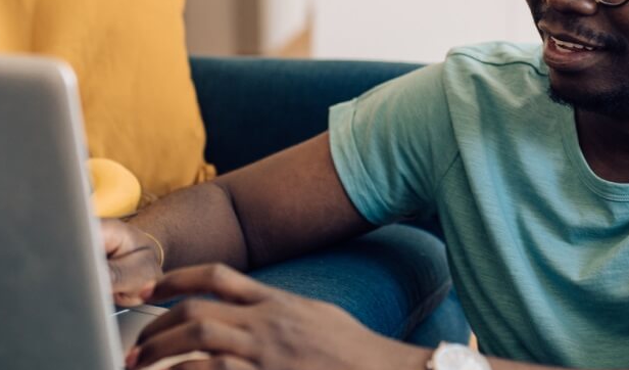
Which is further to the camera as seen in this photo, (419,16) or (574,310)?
(419,16)

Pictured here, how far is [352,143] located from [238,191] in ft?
0.43

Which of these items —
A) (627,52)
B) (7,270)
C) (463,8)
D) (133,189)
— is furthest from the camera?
(463,8)

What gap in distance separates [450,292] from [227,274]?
30.1 inches

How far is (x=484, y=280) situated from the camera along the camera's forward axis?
1296 mm

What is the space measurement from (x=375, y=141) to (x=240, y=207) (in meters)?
0.16

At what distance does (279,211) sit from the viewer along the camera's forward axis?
1387mm

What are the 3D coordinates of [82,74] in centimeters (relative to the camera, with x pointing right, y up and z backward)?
(-29, 14, -167)

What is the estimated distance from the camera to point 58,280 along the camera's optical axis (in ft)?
2.49

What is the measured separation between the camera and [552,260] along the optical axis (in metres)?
1.24

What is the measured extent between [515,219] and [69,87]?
0.68m

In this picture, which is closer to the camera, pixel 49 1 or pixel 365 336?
pixel 365 336

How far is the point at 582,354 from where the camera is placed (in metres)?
1.22

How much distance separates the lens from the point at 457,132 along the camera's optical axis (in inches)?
51.6

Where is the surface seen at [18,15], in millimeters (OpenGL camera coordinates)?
(-379, 216, -1695)

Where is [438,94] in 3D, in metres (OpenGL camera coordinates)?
(0.13, 0.09, -1.35)

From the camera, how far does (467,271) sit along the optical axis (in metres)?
1.33

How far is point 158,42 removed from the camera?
1713 millimetres

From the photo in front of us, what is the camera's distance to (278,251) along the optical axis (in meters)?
1.41

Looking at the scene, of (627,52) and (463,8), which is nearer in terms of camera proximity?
(627,52)

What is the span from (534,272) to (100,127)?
0.65 metres

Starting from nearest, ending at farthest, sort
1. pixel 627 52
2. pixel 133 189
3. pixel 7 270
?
pixel 7 270 → pixel 627 52 → pixel 133 189

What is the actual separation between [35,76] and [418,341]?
0.86m
